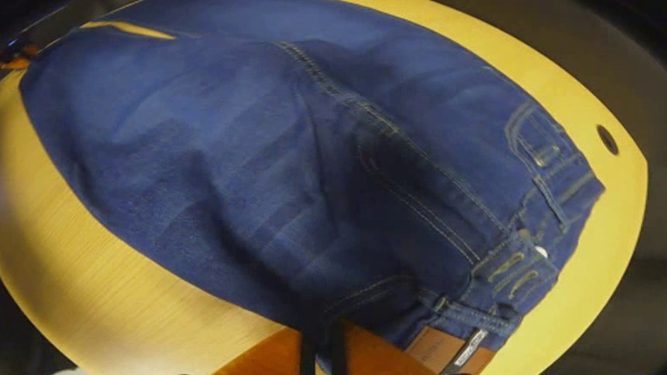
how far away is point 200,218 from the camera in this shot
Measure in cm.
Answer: Close to 13.5 cm.
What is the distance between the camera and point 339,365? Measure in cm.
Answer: Estimated at 8.4 cm.
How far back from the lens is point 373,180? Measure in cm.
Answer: 16.2 cm or so.
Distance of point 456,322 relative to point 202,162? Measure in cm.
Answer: Around 18.6 cm, point to point.
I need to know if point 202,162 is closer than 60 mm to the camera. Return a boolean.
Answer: false
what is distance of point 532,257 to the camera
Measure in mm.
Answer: Looks like 151 mm.
